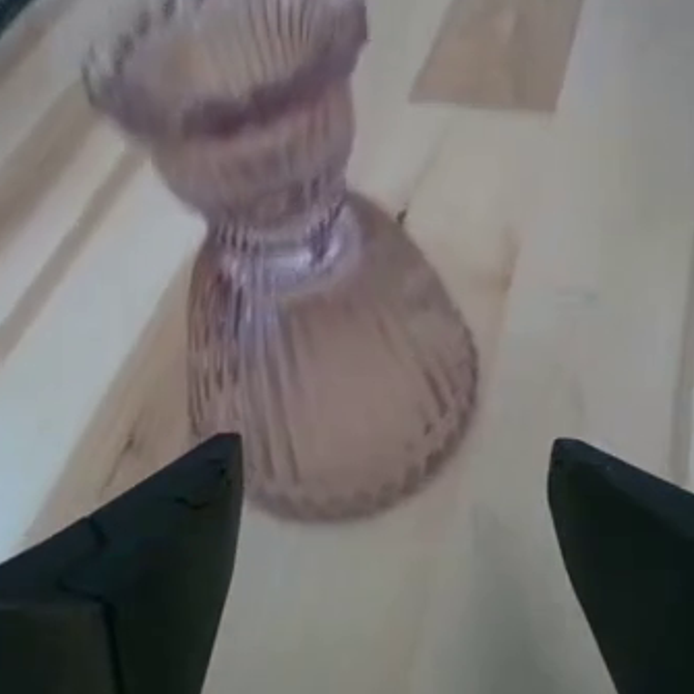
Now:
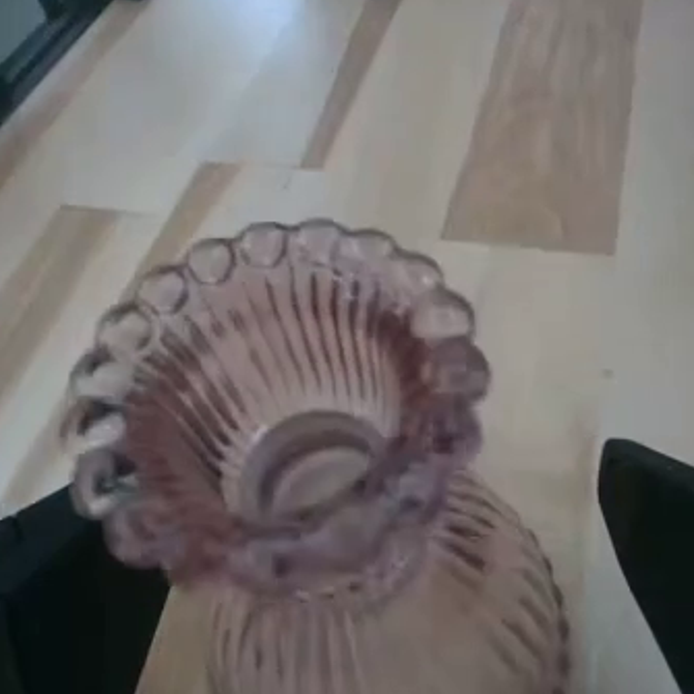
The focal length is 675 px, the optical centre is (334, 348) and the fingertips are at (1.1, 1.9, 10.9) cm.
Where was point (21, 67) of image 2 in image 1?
out of view
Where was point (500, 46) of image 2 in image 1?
out of view
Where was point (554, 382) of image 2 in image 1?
[490, 206]
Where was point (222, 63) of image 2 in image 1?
out of view
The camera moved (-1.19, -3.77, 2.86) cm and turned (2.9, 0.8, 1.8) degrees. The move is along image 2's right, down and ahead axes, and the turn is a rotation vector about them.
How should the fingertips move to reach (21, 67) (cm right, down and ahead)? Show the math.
Match in image 1: out of view, so can't triangulate
Depth: about 28.8 cm
Right of the camera: about -13.5 cm
Down from the camera: about -12.1 cm
Offset = (right, down, depth) - fingertips = (-13.5, -12.1, 28.8) - (1.1, 1.9, 10.9) = (-14.6, -14.0, 17.9) cm
Between the fingers? no
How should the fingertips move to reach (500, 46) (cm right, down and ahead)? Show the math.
Match in image 1: out of view, so can't triangulate
Depth: about 23.6 cm
Right of the camera = (x - centre x) * depth / focal length = (500 - 334) * 23.6 / 675 = 5.8 cm
Down from the camera = (y - centre y) * depth / focal length = (46 - 348) * 23.6 / 675 = -10.6 cm
Offset = (right, down, depth) - fingertips = (5.8, -10.6, 23.6) - (1.1, 1.9, 10.9) = (4.7, -12.5, 12.7) cm
Between the fingers? no
